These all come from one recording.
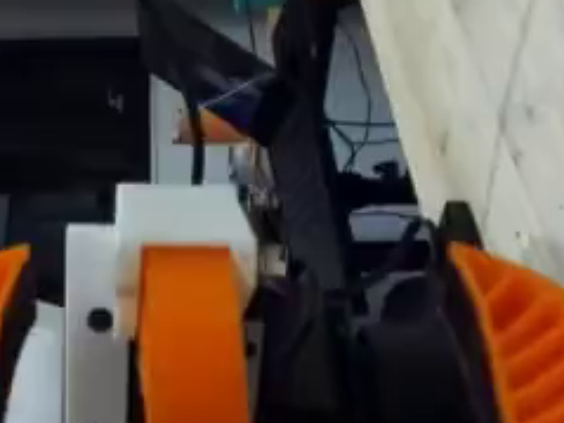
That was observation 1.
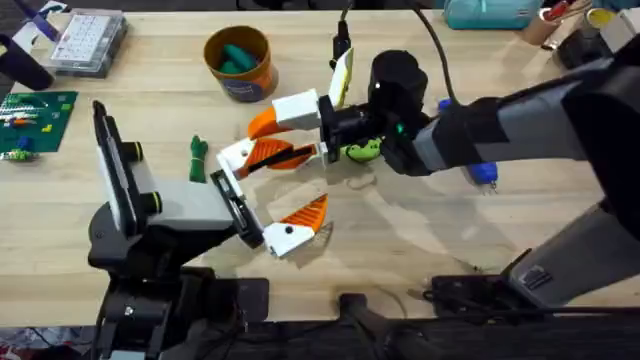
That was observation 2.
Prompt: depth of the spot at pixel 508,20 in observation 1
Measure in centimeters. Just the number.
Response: 41.9

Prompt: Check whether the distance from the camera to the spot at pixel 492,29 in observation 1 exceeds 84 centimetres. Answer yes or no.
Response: no

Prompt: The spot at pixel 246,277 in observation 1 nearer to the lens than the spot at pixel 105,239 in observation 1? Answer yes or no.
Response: yes

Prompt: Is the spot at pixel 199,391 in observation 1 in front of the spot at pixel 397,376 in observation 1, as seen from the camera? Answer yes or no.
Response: yes

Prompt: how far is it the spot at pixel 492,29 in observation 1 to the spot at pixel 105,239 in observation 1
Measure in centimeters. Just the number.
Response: 26.2

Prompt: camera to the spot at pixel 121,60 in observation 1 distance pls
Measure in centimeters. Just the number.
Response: 369.9

